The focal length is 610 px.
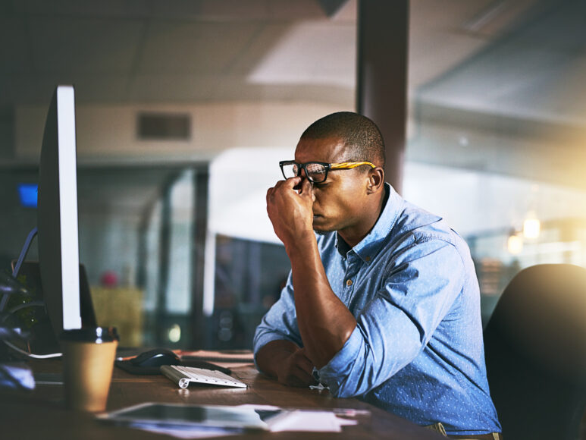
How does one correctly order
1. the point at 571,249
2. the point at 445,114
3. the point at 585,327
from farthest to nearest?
1. the point at 445,114
2. the point at 571,249
3. the point at 585,327

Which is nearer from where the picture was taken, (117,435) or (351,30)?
(117,435)

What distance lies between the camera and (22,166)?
514 centimetres

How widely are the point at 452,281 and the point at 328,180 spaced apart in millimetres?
385

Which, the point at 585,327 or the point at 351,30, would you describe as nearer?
the point at 585,327

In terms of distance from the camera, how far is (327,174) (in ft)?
4.79

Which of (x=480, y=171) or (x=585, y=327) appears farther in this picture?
(x=480, y=171)

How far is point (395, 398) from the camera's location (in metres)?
1.32

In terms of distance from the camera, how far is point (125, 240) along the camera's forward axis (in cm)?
532

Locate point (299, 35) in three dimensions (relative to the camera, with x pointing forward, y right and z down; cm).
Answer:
(443, 5, -134)

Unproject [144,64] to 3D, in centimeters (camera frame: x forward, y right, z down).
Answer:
(481, -117, -122)

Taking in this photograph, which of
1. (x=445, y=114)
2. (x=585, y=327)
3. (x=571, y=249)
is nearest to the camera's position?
(x=585, y=327)

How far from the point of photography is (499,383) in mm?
1500

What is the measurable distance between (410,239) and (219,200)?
4.00 metres

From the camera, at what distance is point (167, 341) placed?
5.31 meters

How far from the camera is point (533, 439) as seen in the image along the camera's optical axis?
1.37 metres

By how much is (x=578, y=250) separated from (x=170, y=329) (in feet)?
10.9

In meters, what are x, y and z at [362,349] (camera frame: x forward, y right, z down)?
(1.14, 0.13, 0.24)

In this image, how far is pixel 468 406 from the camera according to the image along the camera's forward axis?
1.31 meters

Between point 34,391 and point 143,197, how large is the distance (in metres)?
4.45

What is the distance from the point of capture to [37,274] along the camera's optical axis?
1707 millimetres

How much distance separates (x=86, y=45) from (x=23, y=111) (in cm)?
96

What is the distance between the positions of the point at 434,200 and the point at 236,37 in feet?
6.14
